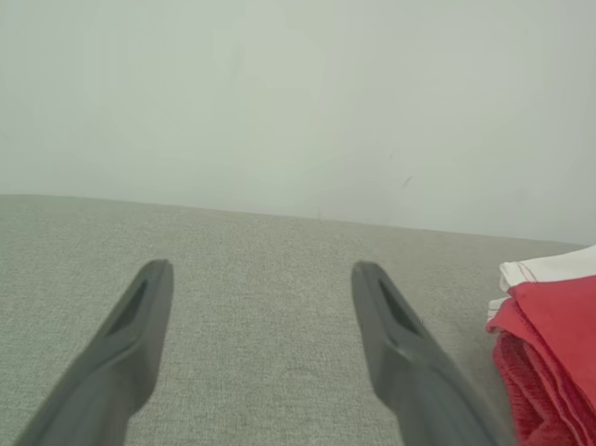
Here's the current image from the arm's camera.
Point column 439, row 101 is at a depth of 26 in.
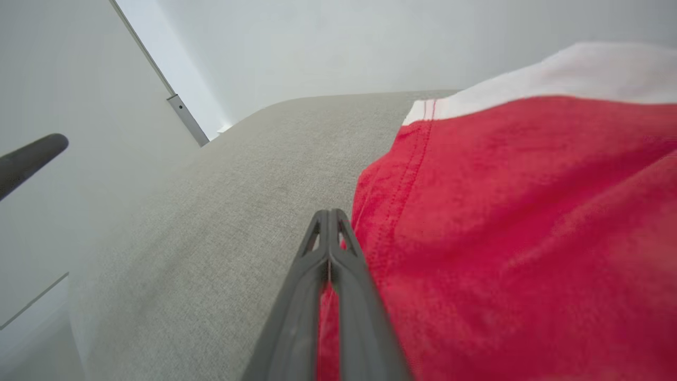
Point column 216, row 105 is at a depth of 43 in.
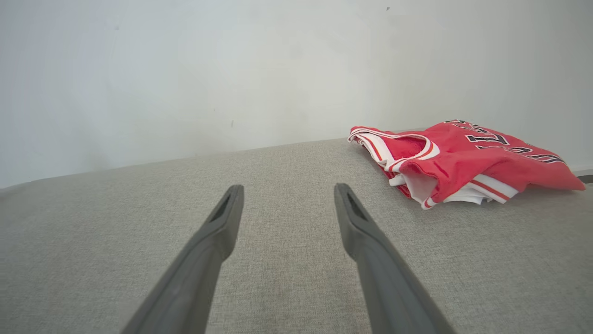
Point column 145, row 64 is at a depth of 20 in.
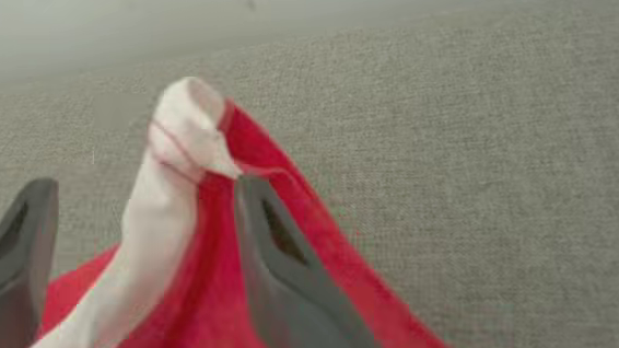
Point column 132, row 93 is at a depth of 9 in.
